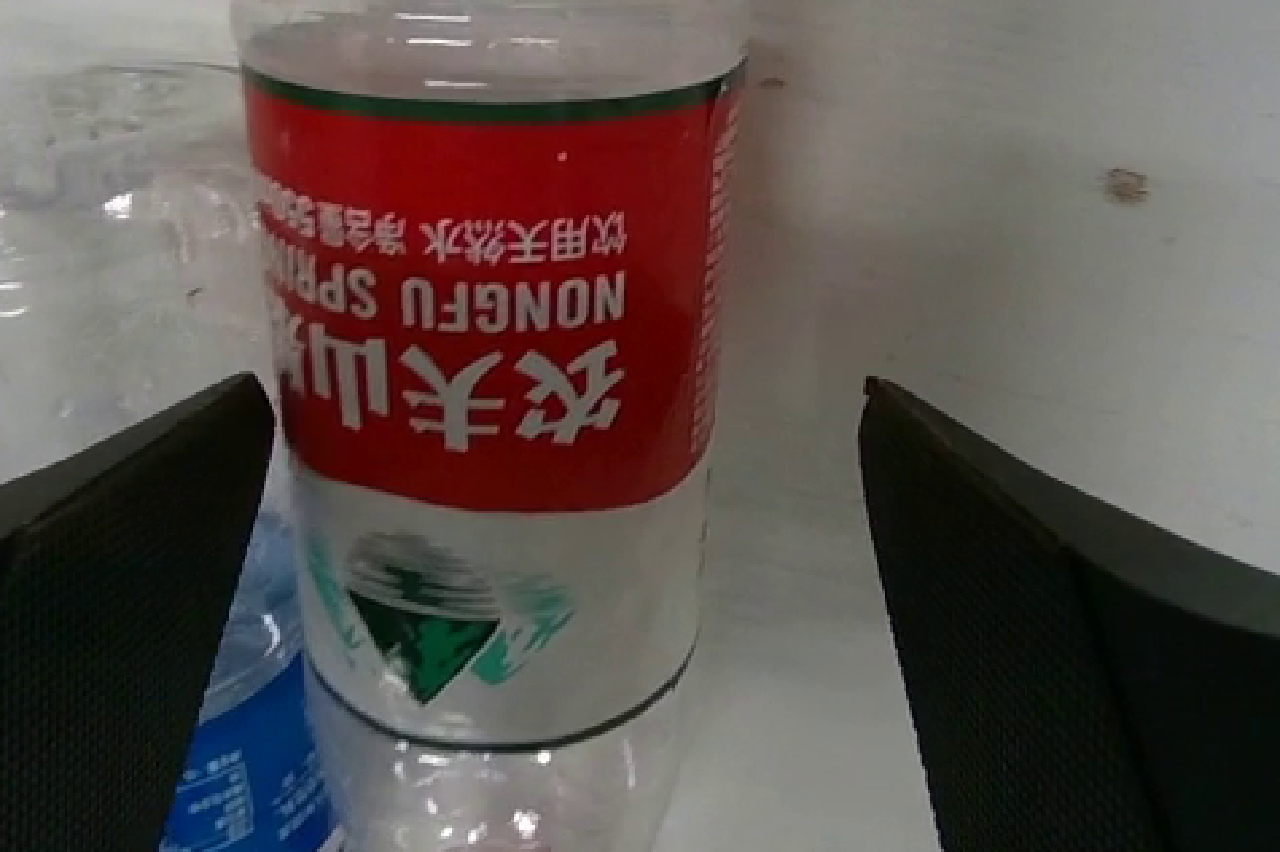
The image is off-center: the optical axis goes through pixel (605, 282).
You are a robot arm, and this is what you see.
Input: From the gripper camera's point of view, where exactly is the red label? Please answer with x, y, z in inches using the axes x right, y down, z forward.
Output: (-0.5, 0.0, 4.6)
